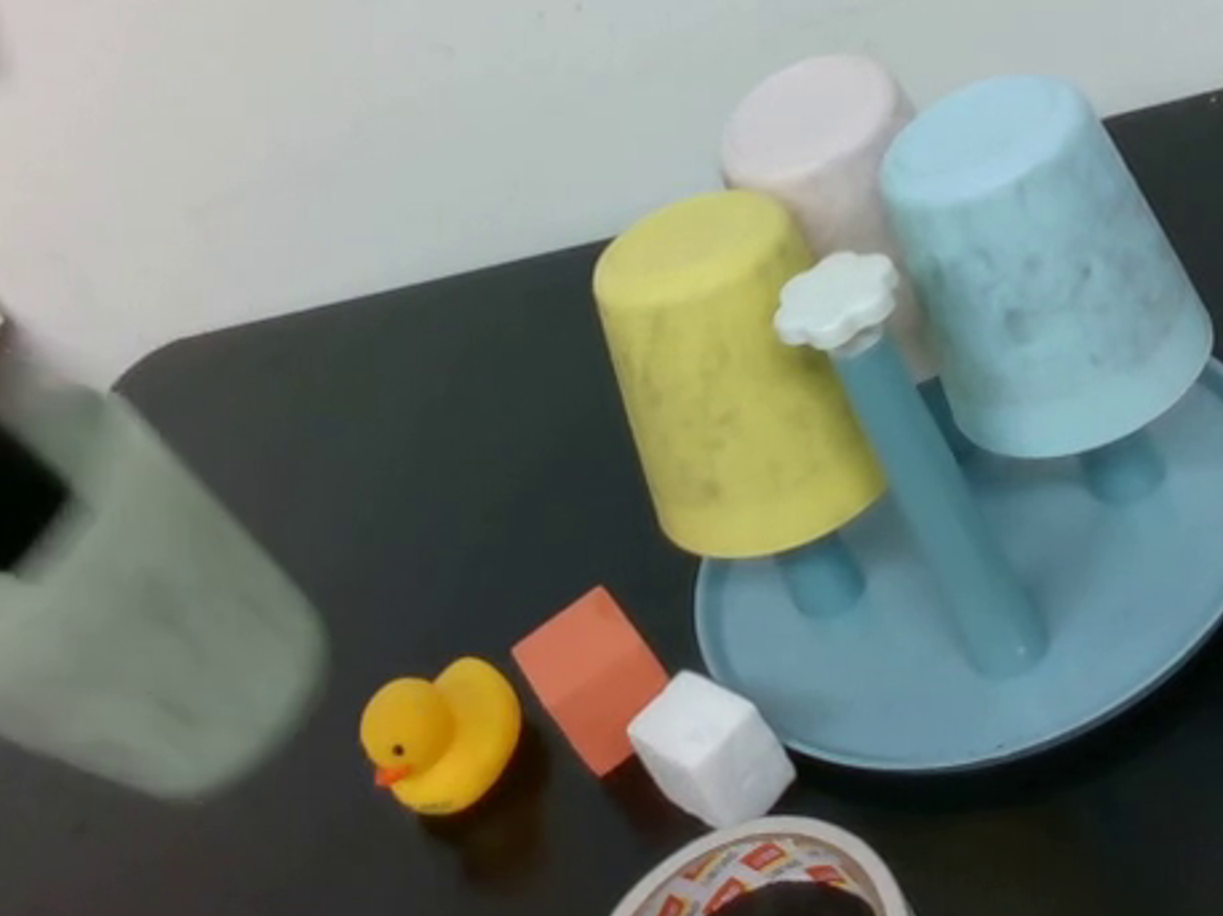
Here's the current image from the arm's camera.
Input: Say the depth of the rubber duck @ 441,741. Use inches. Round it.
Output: 18 inches.
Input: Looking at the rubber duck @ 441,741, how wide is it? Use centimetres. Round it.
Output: 4 centimetres.
